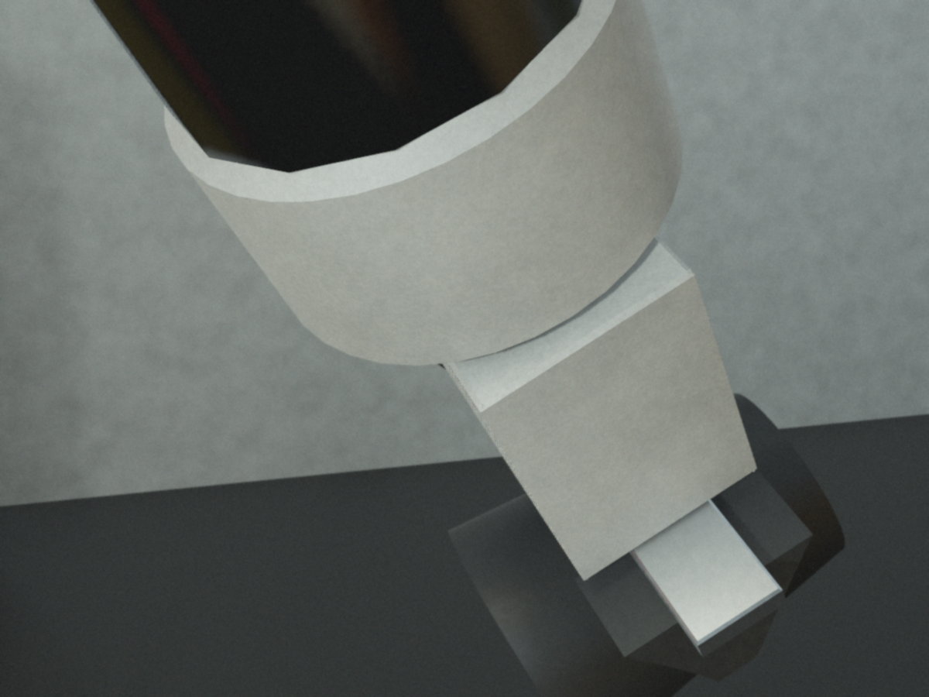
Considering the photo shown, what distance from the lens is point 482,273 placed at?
0.536 ft

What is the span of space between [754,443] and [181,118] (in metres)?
0.171

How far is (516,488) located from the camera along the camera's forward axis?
286.7cm

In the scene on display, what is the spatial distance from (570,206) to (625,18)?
0.026 metres

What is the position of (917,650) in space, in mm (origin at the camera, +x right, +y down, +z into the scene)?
(863, 575, 2272)

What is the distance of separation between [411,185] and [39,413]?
2.702 metres

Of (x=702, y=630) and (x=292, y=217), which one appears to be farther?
(x=702, y=630)

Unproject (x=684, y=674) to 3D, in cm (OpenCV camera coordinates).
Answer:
(5.1, 7.6, 27.9)

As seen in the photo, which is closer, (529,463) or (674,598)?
(529,463)

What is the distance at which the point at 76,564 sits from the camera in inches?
98.26

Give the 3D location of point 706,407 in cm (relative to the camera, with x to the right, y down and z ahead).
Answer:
(4.0, 1.0, 19.9)

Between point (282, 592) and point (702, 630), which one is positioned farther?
point (282, 592)

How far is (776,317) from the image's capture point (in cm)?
310.8

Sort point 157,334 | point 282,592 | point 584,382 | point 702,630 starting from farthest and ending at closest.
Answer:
point 157,334
point 282,592
point 702,630
point 584,382

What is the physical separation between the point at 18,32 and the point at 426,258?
2486mm

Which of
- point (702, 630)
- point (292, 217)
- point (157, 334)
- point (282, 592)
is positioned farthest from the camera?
point (157, 334)

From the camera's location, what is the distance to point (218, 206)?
6.67 inches

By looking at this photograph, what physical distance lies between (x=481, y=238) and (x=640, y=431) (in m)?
0.053

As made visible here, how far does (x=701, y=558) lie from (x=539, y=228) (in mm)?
80

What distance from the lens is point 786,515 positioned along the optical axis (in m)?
0.218

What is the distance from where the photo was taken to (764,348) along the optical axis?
10.273ft

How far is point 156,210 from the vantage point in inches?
101.94

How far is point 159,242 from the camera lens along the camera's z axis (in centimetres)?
261.5
